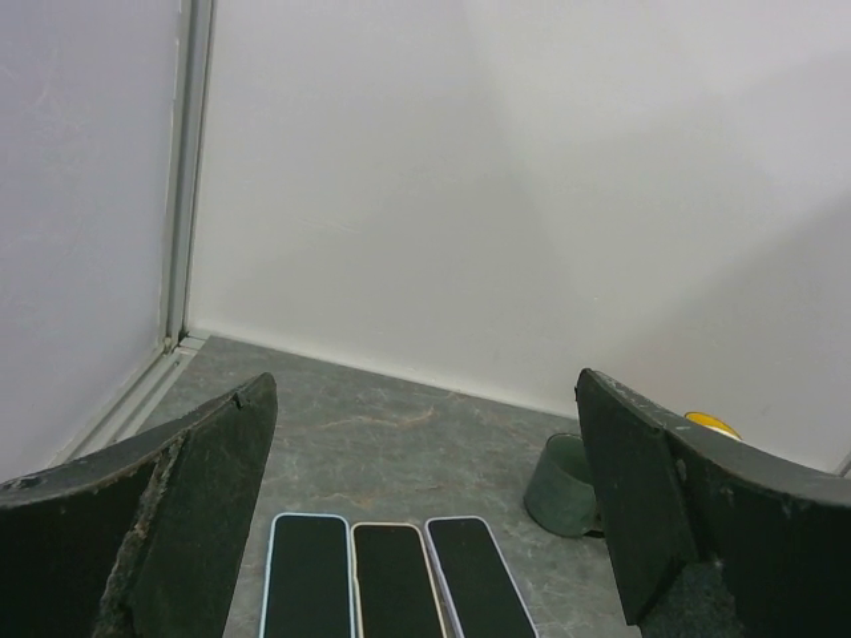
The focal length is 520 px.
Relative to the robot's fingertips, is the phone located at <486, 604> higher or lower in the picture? In the picture, the phone located at <486, 604> appears lower than the robot's fingertips.
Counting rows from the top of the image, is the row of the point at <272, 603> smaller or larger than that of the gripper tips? The row number is larger for the point at <272, 603>.
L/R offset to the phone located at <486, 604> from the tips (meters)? Maybe 0.052 meters right.
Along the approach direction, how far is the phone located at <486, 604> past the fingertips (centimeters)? About 2.5 centimeters.
